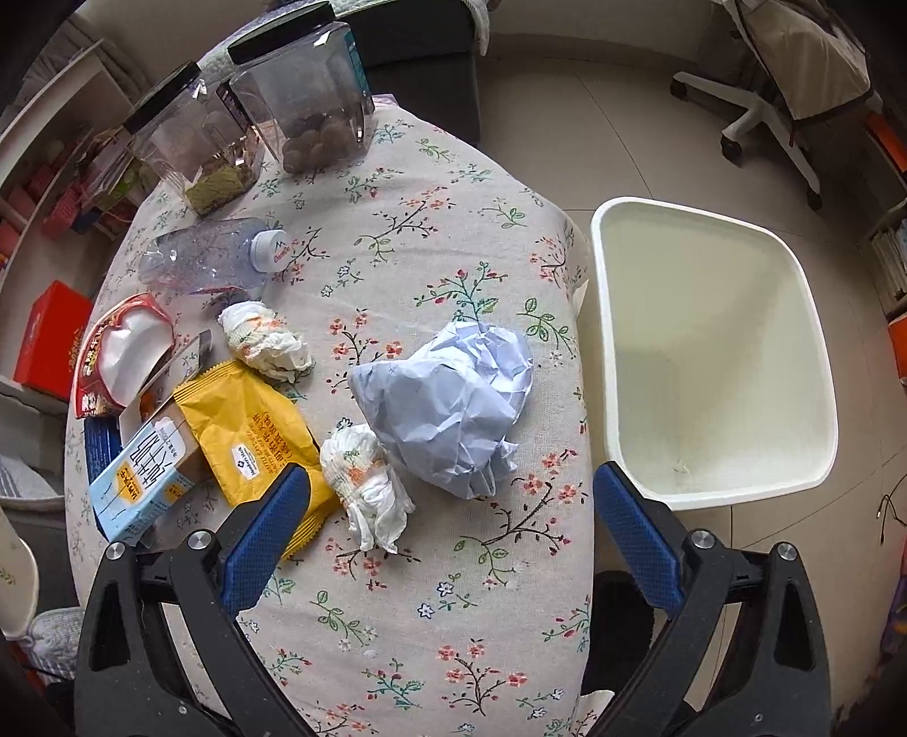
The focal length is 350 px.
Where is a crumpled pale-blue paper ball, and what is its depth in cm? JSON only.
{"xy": [448, 397], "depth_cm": 12.5}
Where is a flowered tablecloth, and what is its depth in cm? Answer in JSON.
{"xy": [431, 624], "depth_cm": 15.6}
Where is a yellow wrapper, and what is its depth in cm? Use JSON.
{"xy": [250, 420], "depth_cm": 19.3}
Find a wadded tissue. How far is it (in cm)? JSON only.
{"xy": [369, 488], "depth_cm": 14.9}
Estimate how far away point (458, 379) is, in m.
0.125
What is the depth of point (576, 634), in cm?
14.5
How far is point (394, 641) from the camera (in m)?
0.154
